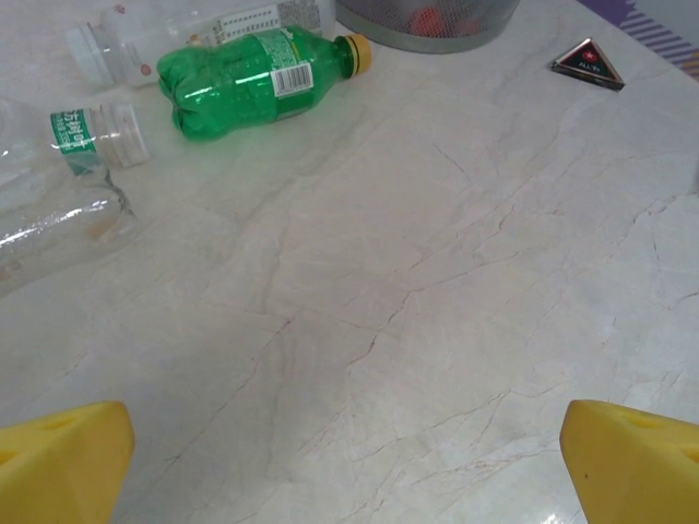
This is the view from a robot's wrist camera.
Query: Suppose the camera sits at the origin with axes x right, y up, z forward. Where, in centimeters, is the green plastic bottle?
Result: (-5.3, 12.8, 29.4)
